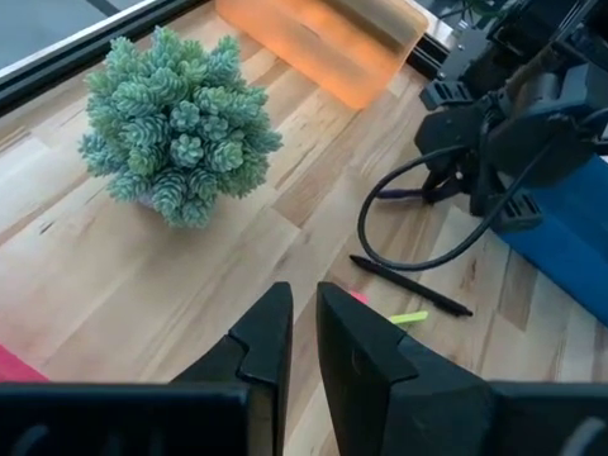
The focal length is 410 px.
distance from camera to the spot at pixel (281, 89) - 20.0 in
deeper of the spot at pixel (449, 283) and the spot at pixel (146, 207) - the spot at pixel (449, 283)
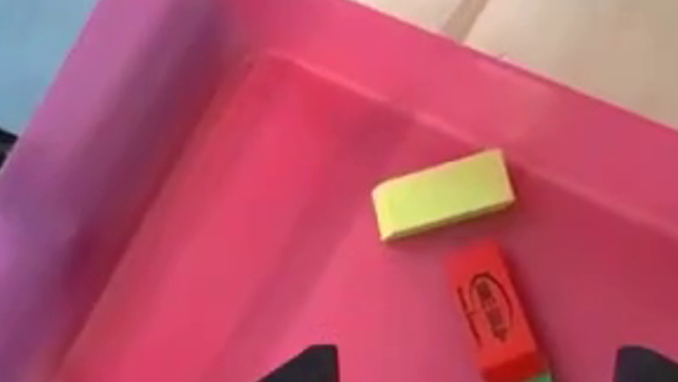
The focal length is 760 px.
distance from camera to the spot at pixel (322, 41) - 11.4 in
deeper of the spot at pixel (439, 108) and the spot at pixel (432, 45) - the spot at pixel (439, 108)
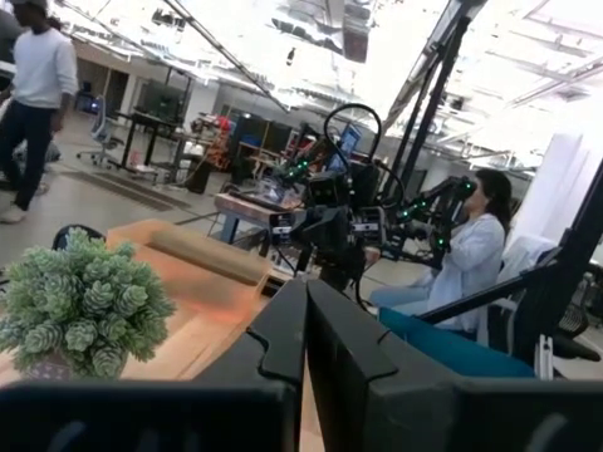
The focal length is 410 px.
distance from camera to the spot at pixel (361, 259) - 29.3 in
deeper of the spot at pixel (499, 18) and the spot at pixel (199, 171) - the spot at pixel (199, 171)
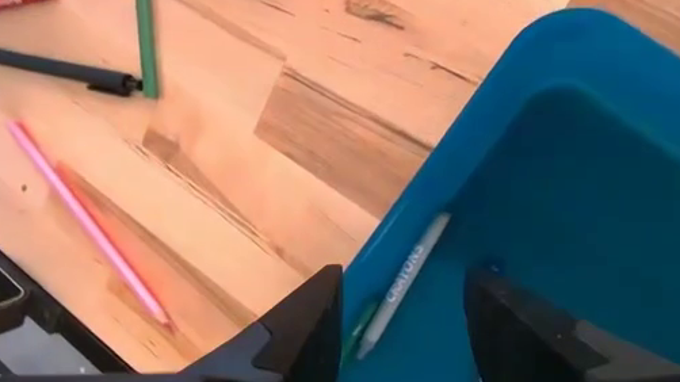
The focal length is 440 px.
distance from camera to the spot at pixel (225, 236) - 9.8 in
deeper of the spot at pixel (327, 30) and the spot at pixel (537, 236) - the spot at pixel (327, 30)
